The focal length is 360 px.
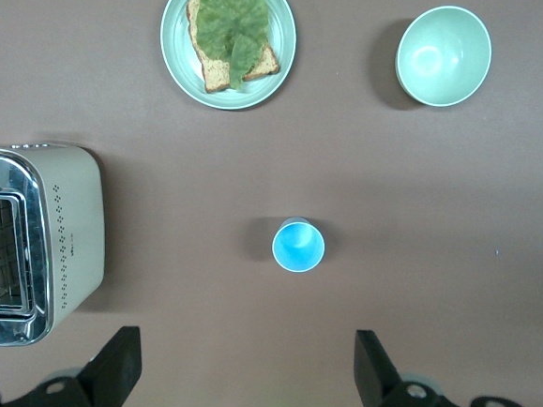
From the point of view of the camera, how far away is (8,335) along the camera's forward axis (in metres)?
0.457

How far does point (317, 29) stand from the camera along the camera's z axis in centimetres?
56.0

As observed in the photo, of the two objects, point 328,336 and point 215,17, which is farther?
point 328,336

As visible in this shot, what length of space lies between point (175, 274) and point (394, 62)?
0.500 meters

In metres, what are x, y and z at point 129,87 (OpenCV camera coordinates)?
(-0.222, -0.181, 0.571)

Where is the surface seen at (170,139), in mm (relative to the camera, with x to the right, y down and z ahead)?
(-163, -103, 587)

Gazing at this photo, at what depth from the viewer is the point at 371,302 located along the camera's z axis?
64.6cm

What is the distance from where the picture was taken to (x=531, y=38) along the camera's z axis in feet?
1.861

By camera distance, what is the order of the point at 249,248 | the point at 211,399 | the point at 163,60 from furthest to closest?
the point at 211,399, the point at 249,248, the point at 163,60

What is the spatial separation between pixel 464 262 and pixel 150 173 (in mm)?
561

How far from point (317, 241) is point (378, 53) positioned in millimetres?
307

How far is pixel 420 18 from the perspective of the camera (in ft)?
1.701

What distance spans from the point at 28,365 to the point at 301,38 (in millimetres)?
748

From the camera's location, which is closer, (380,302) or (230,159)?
(230,159)

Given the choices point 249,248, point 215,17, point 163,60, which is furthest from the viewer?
point 249,248

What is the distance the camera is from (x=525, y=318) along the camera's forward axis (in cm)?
65.7

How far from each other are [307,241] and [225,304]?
0.186 meters

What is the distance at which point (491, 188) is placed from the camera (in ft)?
2.001

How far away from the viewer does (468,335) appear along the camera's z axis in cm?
66.1

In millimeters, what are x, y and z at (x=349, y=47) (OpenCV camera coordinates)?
(120, -241, 565)

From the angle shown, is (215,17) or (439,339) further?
(439,339)

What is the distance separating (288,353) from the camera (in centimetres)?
66.2

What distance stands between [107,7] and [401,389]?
0.632 m
